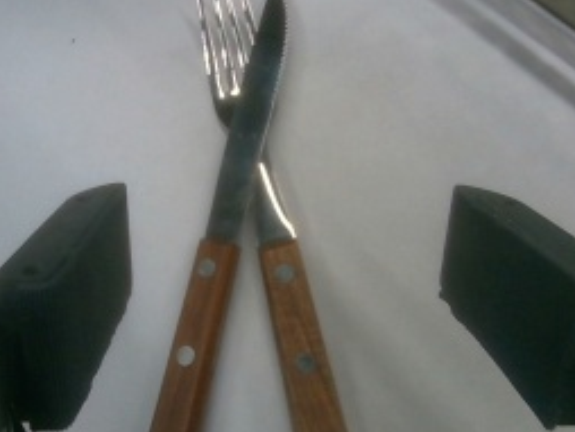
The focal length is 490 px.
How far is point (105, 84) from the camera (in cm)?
20.0
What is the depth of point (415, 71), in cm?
18.3
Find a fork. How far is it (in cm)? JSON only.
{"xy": [320, 401], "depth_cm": 13.9}
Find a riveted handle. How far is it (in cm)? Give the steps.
Location: (191, 367)
Edges: (174, 344), (215, 354)
Size in the image = √((215 − 174)² + (354 − 344)²) = 42 px
Real size ≈ 1.3 cm
Depth = focal length × real size ÷ size in the image = 490 × 1.3 ÷ 42 = 15.2 cm
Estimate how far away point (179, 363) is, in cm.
14.7
